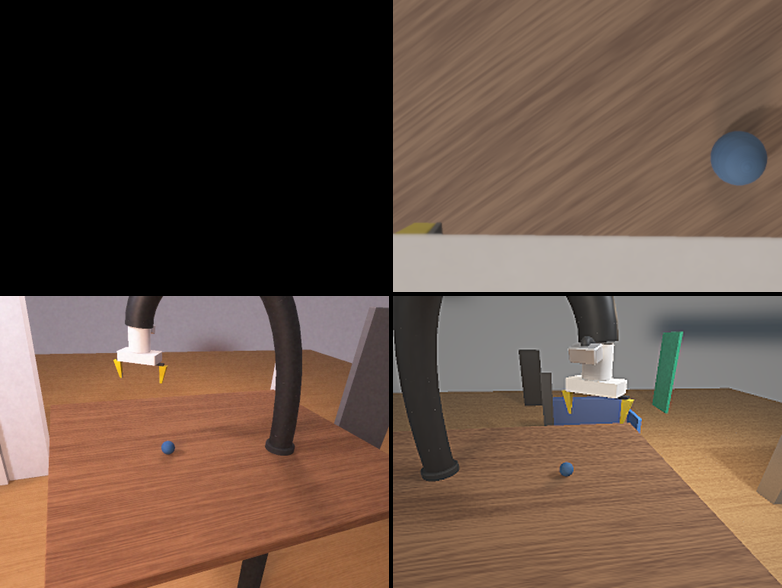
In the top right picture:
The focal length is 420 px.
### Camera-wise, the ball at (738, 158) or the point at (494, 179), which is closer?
ball at (738, 158)

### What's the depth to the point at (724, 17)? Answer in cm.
29.8

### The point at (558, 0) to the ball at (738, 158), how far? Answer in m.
0.168

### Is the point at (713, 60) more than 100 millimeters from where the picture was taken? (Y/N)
Y

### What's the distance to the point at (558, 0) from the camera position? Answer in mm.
297

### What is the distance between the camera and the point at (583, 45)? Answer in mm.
305

